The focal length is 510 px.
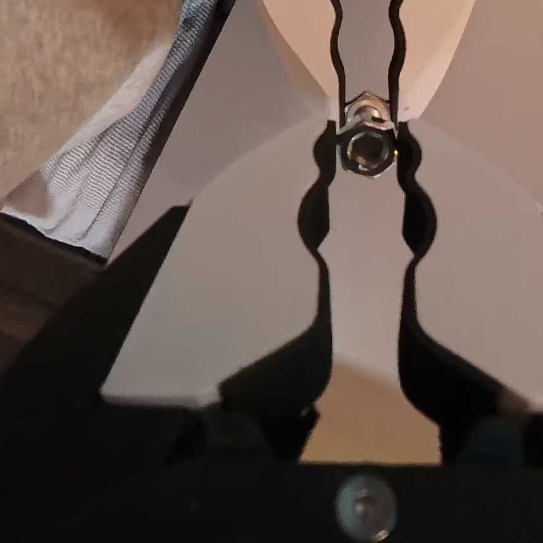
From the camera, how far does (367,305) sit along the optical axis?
36.9cm

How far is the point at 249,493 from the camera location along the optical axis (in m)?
0.059

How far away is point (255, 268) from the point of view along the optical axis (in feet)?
0.285

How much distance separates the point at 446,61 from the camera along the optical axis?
150mm

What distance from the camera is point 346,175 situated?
32.1cm

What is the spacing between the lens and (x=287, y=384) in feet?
0.252

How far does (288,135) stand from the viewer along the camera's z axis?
0.381ft

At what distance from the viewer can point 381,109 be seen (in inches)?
6.14

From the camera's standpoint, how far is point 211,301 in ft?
0.272
